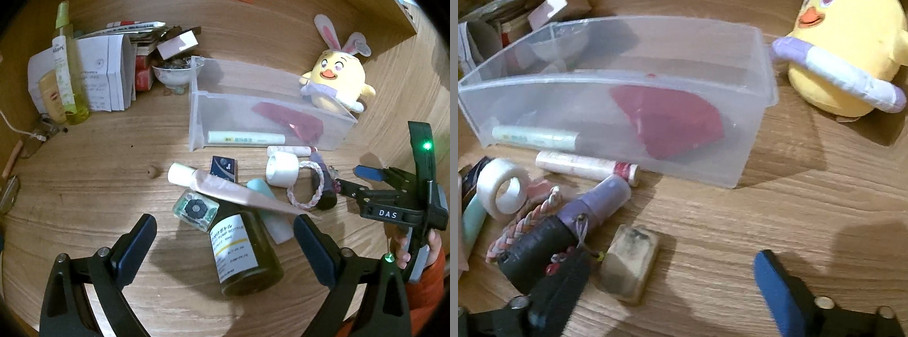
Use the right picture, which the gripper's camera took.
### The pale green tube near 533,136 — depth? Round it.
About 17cm.

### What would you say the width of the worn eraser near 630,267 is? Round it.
About 3cm.

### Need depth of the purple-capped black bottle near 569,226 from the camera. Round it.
About 12cm.

